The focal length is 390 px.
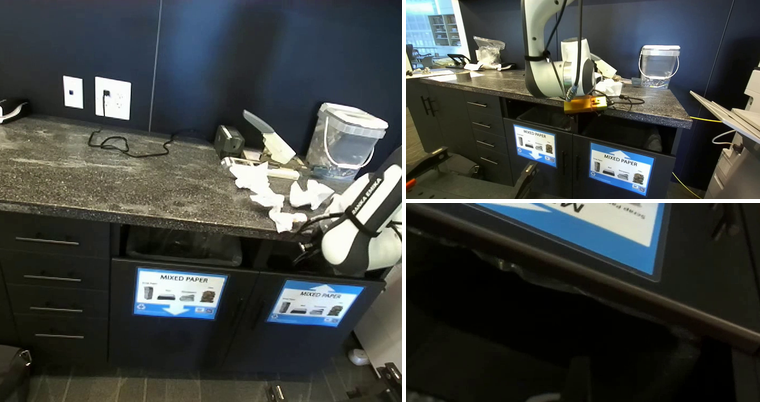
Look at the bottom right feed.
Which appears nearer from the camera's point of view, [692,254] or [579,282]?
[579,282]

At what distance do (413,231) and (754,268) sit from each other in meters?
0.289

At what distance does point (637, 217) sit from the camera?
1.167 feet

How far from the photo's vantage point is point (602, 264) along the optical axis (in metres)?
0.285

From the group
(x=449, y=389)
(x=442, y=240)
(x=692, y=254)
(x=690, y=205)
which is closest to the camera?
(x=442, y=240)

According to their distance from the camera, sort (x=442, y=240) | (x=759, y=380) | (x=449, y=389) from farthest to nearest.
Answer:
(x=449, y=389), (x=442, y=240), (x=759, y=380)

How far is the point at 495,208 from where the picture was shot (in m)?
0.296

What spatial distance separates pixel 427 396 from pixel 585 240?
0.177m

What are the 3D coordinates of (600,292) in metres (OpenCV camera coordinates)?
(0.013, -0.008, 0.286)

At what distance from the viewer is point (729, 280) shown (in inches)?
12.66

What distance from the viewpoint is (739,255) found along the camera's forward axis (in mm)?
362

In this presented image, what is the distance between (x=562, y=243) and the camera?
290mm

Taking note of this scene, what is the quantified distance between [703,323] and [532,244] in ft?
0.447

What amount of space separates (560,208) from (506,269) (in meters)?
0.069

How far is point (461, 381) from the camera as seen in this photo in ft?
1.902

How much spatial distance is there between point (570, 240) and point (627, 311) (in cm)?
6.8

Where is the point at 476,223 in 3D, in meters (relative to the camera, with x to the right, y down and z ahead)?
(-0.072, -0.054, 0.279)

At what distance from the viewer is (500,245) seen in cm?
27.9

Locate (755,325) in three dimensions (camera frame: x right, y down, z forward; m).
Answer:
(0.132, 0.018, 0.286)

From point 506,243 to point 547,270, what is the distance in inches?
1.31

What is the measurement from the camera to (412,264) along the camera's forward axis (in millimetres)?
481

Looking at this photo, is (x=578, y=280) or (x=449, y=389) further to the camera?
(x=449, y=389)

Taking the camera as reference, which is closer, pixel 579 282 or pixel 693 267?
pixel 579 282
